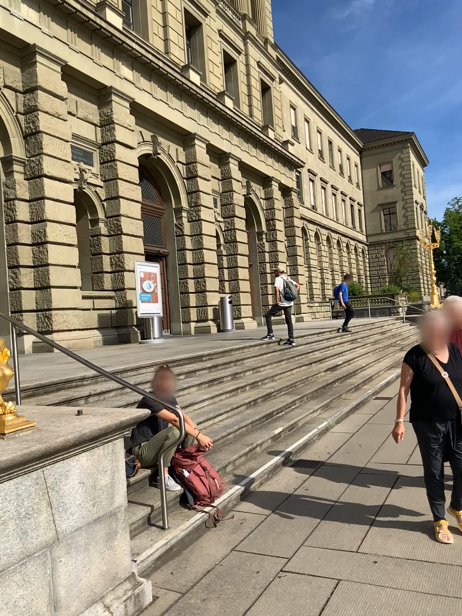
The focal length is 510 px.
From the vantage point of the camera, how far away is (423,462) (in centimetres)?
368

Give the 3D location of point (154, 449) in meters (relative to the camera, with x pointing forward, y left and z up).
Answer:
(4.30, 0.64, -1.25)

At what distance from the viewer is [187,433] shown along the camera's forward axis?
14.5 ft

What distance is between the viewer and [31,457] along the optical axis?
93.3 inches

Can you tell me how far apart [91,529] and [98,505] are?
4.9 inches

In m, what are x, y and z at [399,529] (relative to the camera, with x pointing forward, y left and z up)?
(3.74, -1.24, -1.66)

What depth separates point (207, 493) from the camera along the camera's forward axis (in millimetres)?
4324

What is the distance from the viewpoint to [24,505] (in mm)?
2406

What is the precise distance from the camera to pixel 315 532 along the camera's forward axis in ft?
12.5

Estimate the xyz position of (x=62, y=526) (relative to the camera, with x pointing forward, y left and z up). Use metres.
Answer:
(2.61, 0.85, -1.15)

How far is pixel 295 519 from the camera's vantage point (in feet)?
13.3

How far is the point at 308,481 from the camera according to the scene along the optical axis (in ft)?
15.5

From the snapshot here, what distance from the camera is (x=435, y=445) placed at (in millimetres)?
3598

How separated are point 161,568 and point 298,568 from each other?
2.95 ft
